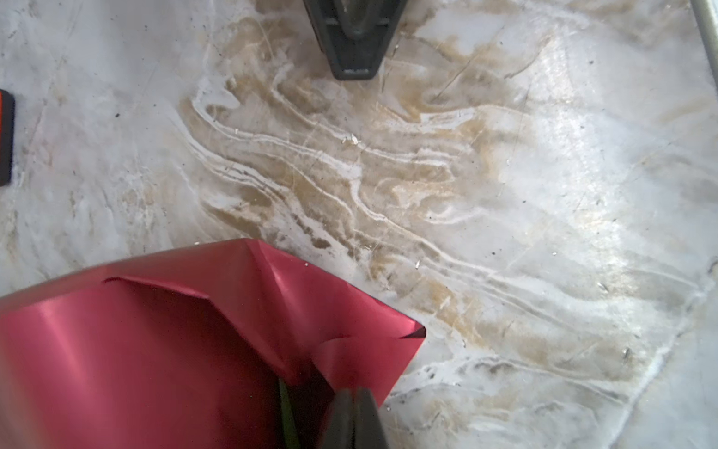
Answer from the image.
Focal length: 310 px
Pick the farther one: the point at <493, 210> or the point at <314, 234>.

The point at <314, 234>.

Give me the depth of the point at <432, 268>. [centimeters] Roughly is fine.

14 centimeters.

Which of the point at <93, 47> and the point at <623, 270> is at the greater distance from the camera?

The point at <93, 47>.

For this image, determine the depth of the point at <556, 440>. [centimeters] Roughly is fine.

12 centimeters.

Between the point at <542, 14> and the point at <493, 210>, what's the distance? [centimeters] Roughly is fine.

7 centimeters.

Work out how far the point at <542, 14> is from the camera's viewpoint. [centimeters] Roughly is fine.

12 centimeters.

Based on this photo, what's the distance between the point at <93, 47> and the point at <623, 270>? [centimeters] Roughly is fine.

30 centimeters.

